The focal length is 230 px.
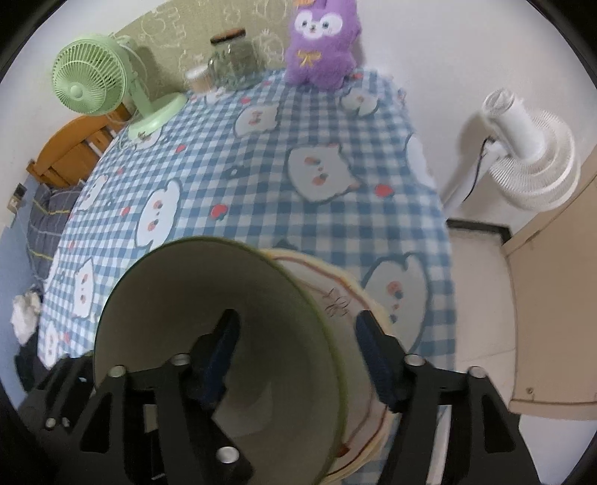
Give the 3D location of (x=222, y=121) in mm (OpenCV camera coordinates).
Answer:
(-132, -240, 341)

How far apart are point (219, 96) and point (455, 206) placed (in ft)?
2.25

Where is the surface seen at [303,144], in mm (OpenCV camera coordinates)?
(9, -152, 286)

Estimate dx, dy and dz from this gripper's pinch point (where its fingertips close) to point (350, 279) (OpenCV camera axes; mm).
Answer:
(36, -20, 27)

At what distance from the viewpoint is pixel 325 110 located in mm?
316

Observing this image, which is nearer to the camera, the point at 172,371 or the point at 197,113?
the point at 172,371

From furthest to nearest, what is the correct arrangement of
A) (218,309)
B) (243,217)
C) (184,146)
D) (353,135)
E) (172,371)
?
(184,146) → (353,135) → (243,217) → (218,309) → (172,371)

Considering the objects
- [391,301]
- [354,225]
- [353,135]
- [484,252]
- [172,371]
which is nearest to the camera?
[172,371]

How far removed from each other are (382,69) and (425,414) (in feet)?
1.93

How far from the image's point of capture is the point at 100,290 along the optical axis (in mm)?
242

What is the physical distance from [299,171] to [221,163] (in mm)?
116

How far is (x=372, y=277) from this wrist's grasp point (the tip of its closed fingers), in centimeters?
10.6

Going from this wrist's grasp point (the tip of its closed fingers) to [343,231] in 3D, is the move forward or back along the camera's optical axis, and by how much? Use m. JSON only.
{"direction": "forward", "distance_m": 0.099}

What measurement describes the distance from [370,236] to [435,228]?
3.07 inches

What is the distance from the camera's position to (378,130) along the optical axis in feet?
0.93

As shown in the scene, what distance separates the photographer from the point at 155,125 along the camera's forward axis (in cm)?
37.3

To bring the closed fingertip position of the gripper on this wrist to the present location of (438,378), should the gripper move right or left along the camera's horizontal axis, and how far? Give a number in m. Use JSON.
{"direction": "right", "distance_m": 0.050}

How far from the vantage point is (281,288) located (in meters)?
0.09

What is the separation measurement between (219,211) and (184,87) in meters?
0.47

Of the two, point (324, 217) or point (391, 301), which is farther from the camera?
point (324, 217)

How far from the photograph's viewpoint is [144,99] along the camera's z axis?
0.35m

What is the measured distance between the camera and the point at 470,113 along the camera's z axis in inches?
15.72

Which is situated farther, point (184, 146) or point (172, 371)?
point (184, 146)

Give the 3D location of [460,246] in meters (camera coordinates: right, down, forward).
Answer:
(0.808, -0.049, 0.931)

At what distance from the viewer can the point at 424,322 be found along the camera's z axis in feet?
0.60

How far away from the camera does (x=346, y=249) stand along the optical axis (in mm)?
221

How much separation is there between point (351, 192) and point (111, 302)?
242 millimetres
